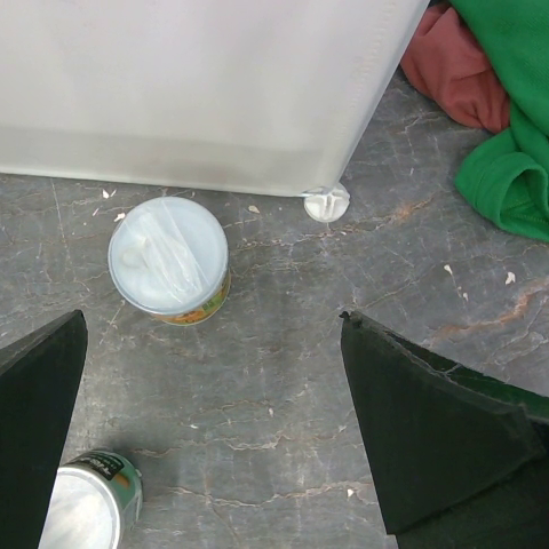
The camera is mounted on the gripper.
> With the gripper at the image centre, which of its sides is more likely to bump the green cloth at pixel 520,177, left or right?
right
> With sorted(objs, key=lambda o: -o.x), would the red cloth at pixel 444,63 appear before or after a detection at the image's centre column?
before
